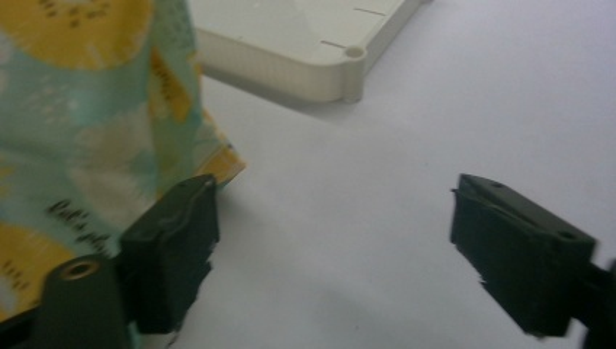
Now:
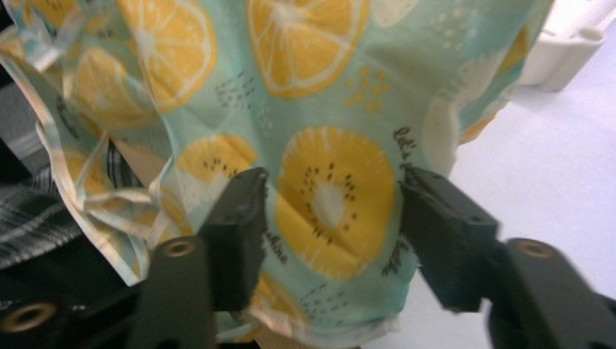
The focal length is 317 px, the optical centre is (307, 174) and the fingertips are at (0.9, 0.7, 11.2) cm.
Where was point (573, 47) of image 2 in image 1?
[343, 65]
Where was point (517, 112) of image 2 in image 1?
[322, 127]
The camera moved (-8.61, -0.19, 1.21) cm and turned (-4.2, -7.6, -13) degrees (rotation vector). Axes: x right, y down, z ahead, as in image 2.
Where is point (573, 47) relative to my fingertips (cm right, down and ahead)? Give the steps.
In image 1: (343, 65)
Lens distortion: small
Corrected for the turn = (343, 65) rotated by (4.2, 7.6, 13) degrees = (416, 51)
Parallax in x = 416 - 573 = -157 px
Pixels from centre = 416 - 307 = 109 px
Depth = (focal length * move right - pixels from centre * move ahead) / parallax = (317 * (-8.61) - 109 * 1.21) / (-157) = (-2729.37 - 131.89) / (-157) = -2861.26 / (-157) = 18.2 cm
Right of the camera: about 15.4 cm
Down from the camera: about -7.4 cm
From the fingertips = (right, down, depth) - fingertips = (15.4, -7.4, 18.2) - (0.9, 0.7, 11.2) = (14.5, -8.1, 7.0) cm
Between the fingers? no
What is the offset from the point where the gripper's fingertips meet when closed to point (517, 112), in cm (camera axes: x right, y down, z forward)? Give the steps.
In image 1: (322, 127)
Lens distortion: small
Corrected for the turn = (322, 127) rotated by (4.2, 7.6, 13) degrees = (378, 112)
Parallax in x = 378 - 517 = -139 px
Pixels from centre = 378 - 307 = 71 px
Depth = (focal length * move right - pixels from centre * move ahead) / parallax = (317 * (-8.61) - 71 * 1.21) / (-139) = (-2729.37 - 85.91) / (-139) = -2815.28 / (-139) = 20.3 cm
Right of the camera: about 13.6 cm
Down from the camera: about -4.0 cm
From the fingertips = (right, down, depth) - fingertips = (13.6, -4.0, 20.3) - (0.9, 0.7, 11.2) = (12.7, -4.7, 9.1) cm
Between the fingers? no
